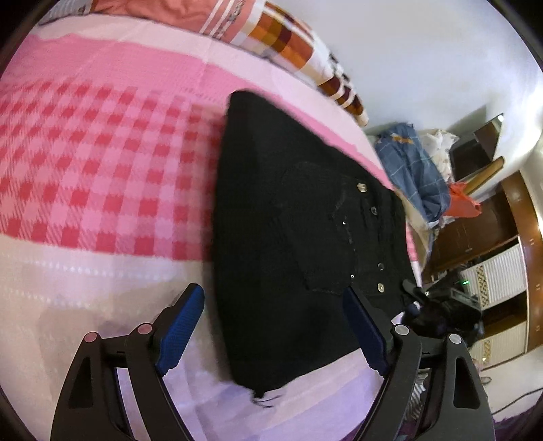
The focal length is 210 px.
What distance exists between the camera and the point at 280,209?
14.7 cm

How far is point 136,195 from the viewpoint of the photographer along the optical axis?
11.9 cm

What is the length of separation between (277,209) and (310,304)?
70 millimetres

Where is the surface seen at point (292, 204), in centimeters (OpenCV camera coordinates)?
(1.5, -1.9, 15.6)

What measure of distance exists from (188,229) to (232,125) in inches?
3.66

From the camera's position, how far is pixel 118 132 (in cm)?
12.0

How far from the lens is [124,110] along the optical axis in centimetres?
12.7

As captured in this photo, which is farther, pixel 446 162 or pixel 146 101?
pixel 446 162

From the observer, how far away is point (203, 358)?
0.357 feet

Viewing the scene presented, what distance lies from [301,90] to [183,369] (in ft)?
1.726

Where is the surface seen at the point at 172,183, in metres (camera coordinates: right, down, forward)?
(-0.074, -0.034, 0.141)

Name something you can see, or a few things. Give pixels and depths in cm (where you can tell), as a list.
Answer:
- wooden cabinet (502, 244)
- pink checked bedspread (102, 163): 10.7 cm

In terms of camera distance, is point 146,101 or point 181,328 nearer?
point 181,328

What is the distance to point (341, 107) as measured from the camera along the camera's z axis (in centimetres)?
55.8

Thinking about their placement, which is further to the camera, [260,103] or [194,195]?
[260,103]

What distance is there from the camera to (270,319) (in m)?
0.117

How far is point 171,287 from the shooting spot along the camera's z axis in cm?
11.6

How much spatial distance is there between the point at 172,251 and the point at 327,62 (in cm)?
60.6
